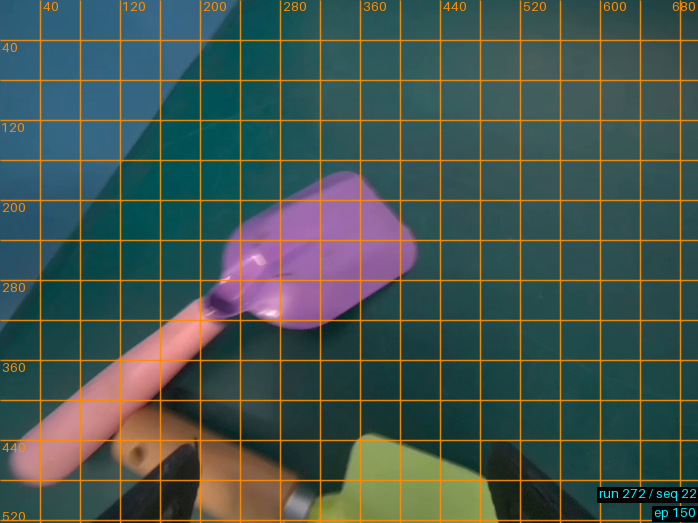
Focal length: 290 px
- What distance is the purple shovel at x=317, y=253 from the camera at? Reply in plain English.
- That's 14.3 cm.
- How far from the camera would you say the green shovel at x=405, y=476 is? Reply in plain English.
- The camera is 11.1 cm from the green shovel at x=405, y=476.
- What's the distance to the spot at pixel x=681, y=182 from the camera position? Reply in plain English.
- Around 15.5 cm.
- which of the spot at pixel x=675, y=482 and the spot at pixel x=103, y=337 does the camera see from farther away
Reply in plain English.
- The spot at pixel x=103, y=337 is more distant.
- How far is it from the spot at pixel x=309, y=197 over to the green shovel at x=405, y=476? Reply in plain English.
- approx 12.8 cm
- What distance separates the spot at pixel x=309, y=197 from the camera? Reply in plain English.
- Approximately 15.8 cm.
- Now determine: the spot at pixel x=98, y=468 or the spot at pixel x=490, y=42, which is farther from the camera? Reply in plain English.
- I'd go with the spot at pixel x=490, y=42.
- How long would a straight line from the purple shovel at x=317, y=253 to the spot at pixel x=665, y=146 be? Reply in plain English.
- It's about 18.8 cm.
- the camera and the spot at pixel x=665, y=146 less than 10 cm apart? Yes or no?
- no
